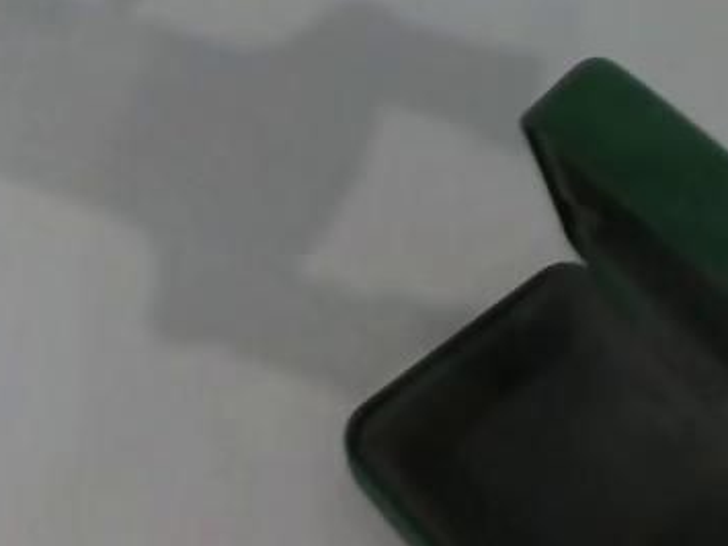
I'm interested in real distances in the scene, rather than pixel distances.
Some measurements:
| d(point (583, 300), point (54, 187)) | 12.6 cm. |
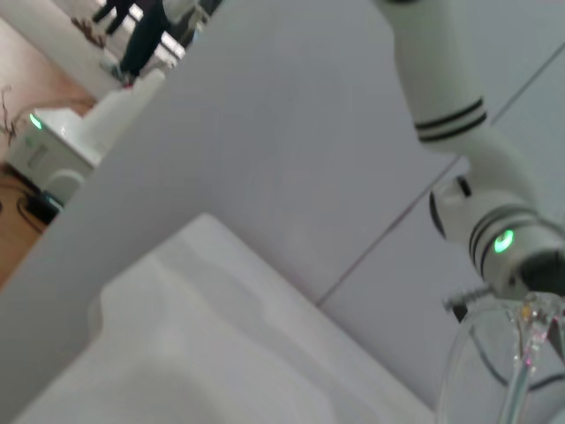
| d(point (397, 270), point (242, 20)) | 42.1 cm. |
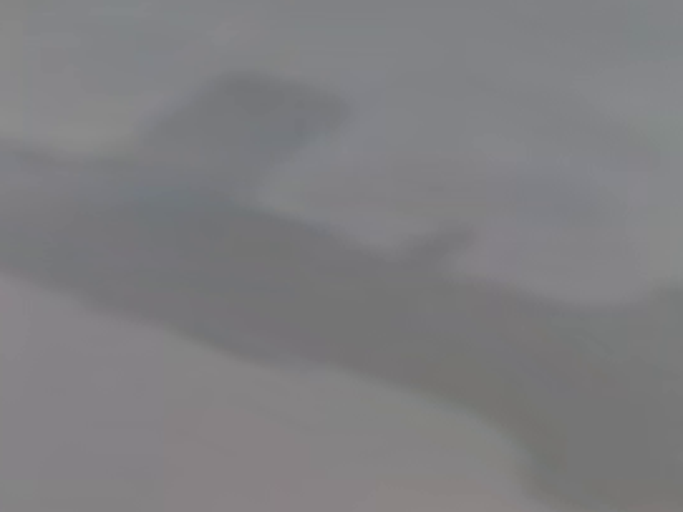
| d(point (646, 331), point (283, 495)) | 11.4 cm. |
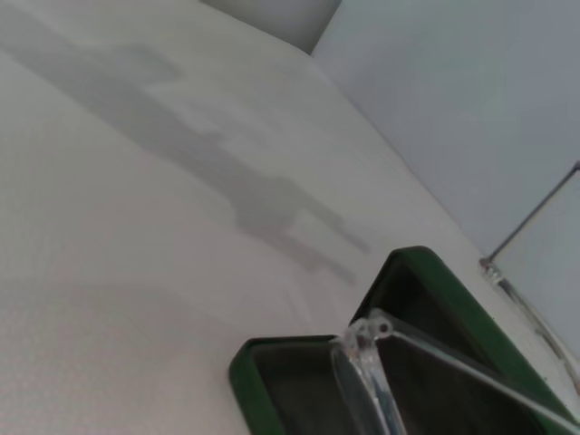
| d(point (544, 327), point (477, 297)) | 7.2 cm. |
